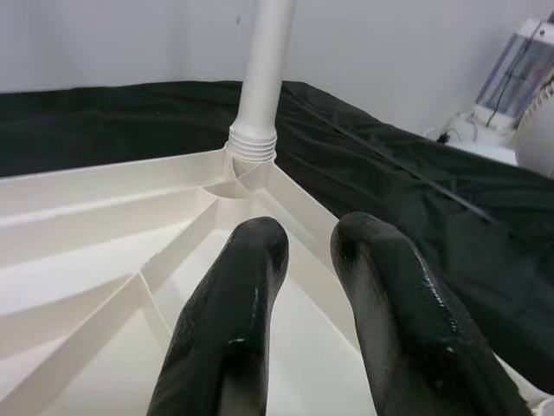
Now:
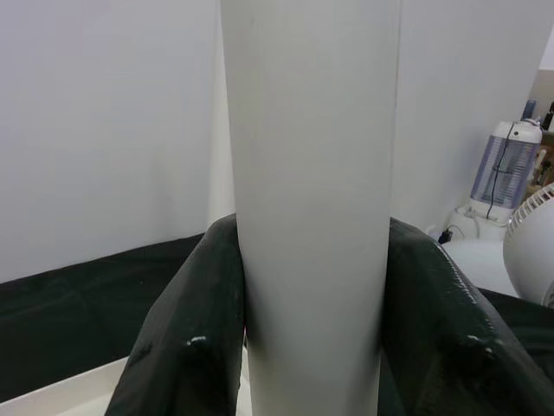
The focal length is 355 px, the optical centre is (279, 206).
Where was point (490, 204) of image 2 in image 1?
[493, 111]
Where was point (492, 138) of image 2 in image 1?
[514, 37]
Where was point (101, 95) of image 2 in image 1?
out of view
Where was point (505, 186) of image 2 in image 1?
[514, 93]
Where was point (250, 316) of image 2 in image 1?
on the gripper
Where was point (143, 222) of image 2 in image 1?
[162, 51]
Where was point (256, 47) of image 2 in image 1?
out of view
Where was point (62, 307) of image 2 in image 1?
[85, 118]
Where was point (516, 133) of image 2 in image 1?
[542, 32]
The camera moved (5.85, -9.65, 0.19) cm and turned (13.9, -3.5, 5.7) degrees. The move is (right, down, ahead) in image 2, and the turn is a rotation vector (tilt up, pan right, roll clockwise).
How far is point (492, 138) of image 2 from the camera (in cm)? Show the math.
In image 1: (514, 37)
Lens distortion: small
Without the rotation = (514, 37) rotated by (-13.9, 3.5, -5.7) degrees = (511, 107)
Disparity in y = 107 - 138 = -31 px
Pixels from centre = 107 - 206 = -99 px
Depth = (focal length * move down - pixels from centre * move ahead) / disparity = (355 * (-9.65) - (-99) * 0.19) / (-31) = (-3425.75 - (-18.81)) / (-31) = -3406.94 / (-31) = 109.9 cm
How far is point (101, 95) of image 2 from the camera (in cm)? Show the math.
In image 1: out of view, so can't triangulate
Depth by eye: about 43.0 cm
